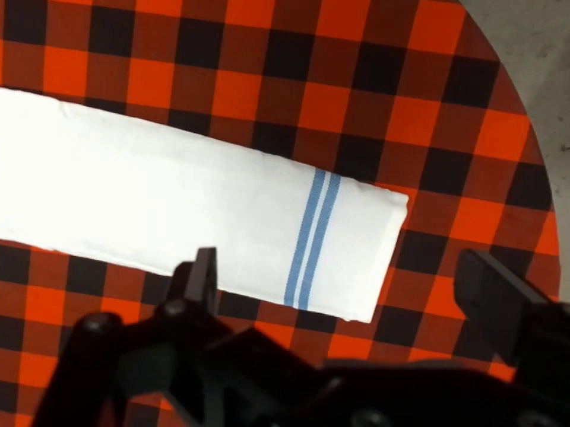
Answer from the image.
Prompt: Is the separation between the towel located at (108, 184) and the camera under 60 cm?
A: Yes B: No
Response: A: Yes

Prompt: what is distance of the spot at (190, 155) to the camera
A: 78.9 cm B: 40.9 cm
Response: B: 40.9 cm

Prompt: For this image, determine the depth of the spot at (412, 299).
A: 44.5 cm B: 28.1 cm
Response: A: 44.5 cm

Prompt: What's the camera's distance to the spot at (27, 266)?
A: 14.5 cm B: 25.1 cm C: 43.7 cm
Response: C: 43.7 cm

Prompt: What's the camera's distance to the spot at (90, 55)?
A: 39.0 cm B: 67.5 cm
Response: A: 39.0 cm

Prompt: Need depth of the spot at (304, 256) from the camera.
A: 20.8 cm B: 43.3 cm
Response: B: 43.3 cm

